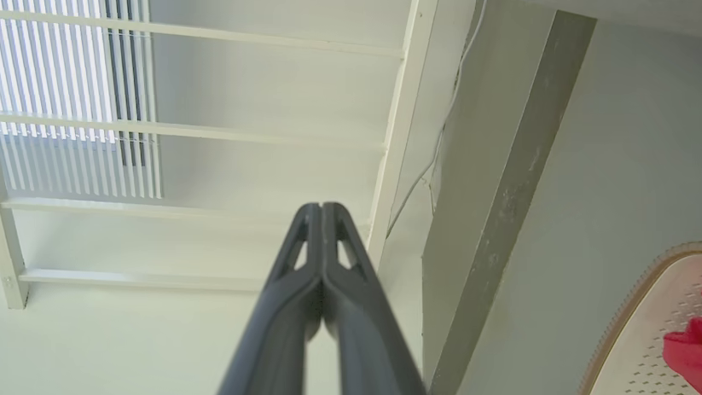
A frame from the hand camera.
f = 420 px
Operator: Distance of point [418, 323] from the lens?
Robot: roughly 112.6 centimeters
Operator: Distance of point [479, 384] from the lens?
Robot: roughly 97.1 centimeters
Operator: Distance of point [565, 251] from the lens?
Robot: roughly 73.1 centimeters
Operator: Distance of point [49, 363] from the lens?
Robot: roughly 91.0 centimeters
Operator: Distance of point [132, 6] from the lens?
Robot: roughly 76.4 centimeters
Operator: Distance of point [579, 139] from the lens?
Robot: roughly 70.9 centimeters
